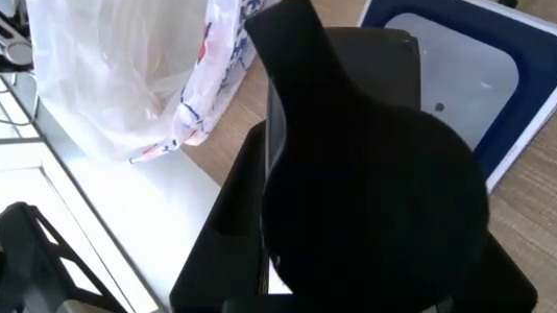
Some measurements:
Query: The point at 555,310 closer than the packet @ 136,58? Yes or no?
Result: Yes.
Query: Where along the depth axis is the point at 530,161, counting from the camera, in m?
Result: 0.169 m.
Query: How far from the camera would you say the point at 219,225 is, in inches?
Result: 3.4 in.
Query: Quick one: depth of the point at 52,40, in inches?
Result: 12.2 in.
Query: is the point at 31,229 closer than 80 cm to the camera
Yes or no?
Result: Yes.
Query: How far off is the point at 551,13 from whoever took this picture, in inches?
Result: 6.3 in.
